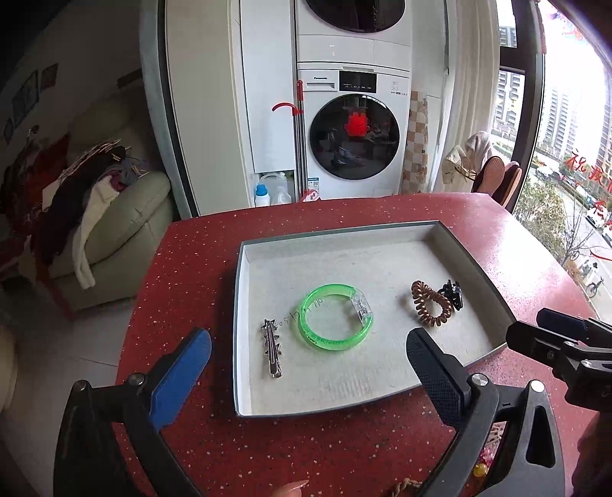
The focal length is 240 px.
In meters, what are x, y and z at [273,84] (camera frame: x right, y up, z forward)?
(-0.172, 0.870, 0.912)

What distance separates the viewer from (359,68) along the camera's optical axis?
0.846 metres

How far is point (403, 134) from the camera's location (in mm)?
1103

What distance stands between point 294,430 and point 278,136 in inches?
49.31

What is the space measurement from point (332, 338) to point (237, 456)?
5.78 inches

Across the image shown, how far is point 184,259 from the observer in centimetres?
33.0

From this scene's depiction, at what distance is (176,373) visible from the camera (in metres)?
0.074

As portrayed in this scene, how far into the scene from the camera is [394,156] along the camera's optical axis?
1194mm

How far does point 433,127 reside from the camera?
1.203m

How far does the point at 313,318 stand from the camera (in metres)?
0.243

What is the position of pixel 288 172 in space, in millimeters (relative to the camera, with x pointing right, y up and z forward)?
(-112, 507, 1275)

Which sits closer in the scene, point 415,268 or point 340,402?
point 340,402

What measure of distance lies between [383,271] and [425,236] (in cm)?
10.7

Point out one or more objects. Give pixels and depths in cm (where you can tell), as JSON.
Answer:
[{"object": "green bracelet", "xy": [335, 316]}, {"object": "silver clip", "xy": [271, 354], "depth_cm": 20.7}, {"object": "brown coil tie", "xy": [431, 303]}]

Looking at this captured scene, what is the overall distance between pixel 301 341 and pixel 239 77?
1066 millimetres

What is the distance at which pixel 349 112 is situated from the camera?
39.82 inches

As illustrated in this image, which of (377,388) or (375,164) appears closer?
(377,388)

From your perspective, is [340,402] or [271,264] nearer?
[340,402]
